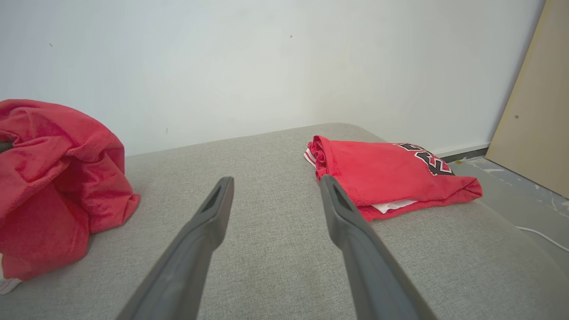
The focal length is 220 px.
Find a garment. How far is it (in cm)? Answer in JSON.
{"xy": [53, 178], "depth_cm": 19.9}
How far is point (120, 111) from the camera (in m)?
0.556
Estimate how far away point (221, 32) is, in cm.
52.7
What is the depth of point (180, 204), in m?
0.289
